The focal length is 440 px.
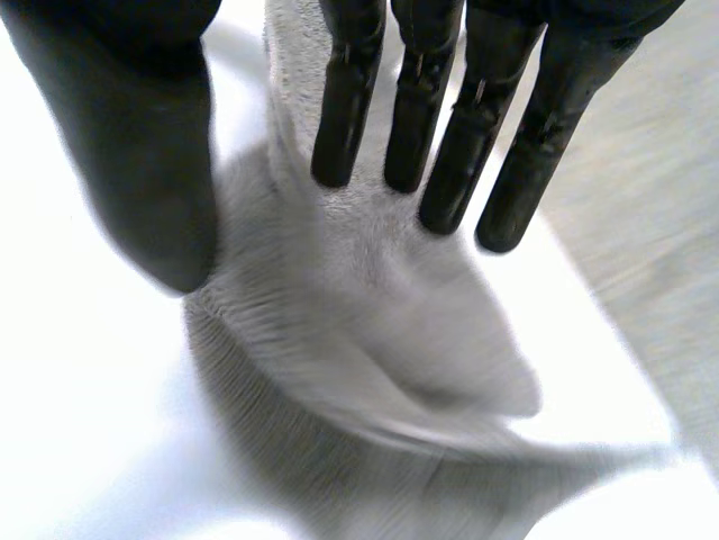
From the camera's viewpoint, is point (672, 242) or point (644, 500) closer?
point (644, 500)

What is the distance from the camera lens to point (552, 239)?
2.280 feet

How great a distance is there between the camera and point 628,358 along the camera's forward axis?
1.979 ft

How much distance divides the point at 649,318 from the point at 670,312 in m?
0.025

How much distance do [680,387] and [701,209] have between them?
229 millimetres

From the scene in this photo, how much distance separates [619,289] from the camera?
0.623 metres

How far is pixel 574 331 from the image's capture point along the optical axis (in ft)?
1.843

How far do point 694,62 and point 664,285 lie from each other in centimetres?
30.2

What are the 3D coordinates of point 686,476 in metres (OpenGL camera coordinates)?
(0.392, -0.248, -0.519)

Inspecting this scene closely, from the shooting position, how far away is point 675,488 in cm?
48.4

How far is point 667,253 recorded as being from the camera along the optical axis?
585mm

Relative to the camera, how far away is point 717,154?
21.98 inches

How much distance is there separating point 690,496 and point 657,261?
28.5cm

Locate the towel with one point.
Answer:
(371, 294)

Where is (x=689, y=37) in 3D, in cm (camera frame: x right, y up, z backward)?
(45.3, 31.0, -59.6)

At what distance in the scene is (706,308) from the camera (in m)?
0.548

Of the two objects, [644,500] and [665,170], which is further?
[665,170]
